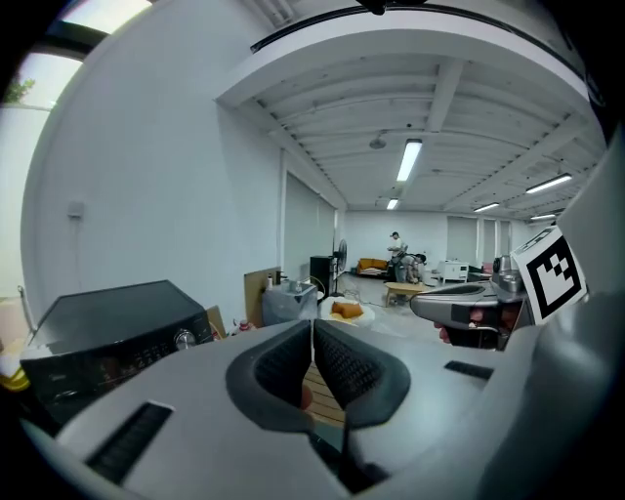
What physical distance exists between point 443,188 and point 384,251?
9.977 feet

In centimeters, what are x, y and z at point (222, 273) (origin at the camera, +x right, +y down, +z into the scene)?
(-85.8, 27.5, 129.2)

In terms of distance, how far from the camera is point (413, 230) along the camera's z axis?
5031mm

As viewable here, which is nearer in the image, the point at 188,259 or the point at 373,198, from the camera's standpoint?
the point at 188,259

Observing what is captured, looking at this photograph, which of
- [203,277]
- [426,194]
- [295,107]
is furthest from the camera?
[426,194]

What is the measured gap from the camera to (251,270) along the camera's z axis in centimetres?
164.7

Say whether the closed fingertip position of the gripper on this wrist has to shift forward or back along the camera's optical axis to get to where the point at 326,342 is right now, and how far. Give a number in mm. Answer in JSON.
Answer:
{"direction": "back", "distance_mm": 19}

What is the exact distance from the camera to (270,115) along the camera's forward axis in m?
1.54

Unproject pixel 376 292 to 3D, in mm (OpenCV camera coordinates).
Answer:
(1927, 1393, 4062)

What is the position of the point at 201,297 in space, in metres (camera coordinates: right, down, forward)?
(-0.954, 0.454, 1.082)

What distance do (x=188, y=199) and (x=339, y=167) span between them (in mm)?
2921

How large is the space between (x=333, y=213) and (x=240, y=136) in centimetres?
431.7

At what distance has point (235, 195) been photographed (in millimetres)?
1394

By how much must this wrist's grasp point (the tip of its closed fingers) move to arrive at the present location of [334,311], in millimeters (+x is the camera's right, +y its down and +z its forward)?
(376, 1033, 2204)

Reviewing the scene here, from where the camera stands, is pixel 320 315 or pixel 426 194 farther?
pixel 426 194

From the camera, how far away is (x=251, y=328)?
43.34 inches

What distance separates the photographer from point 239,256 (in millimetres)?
1487

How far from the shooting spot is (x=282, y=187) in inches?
83.30

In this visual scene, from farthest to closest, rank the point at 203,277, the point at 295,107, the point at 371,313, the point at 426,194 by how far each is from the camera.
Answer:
the point at 426,194, the point at 371,313, the point at 295,107, the point at 203,277

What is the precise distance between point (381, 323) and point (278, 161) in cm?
331.7

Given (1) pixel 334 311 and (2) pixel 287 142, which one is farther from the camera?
(1) pixel 334 311

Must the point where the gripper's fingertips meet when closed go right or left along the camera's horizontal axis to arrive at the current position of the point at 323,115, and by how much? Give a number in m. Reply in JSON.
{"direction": "right", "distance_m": 0.156}

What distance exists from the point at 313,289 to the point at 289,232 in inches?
47.46

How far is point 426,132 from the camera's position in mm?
1353

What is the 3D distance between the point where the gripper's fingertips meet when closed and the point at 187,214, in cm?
134.3

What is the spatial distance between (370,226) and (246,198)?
5157mm

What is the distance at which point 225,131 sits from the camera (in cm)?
114.4
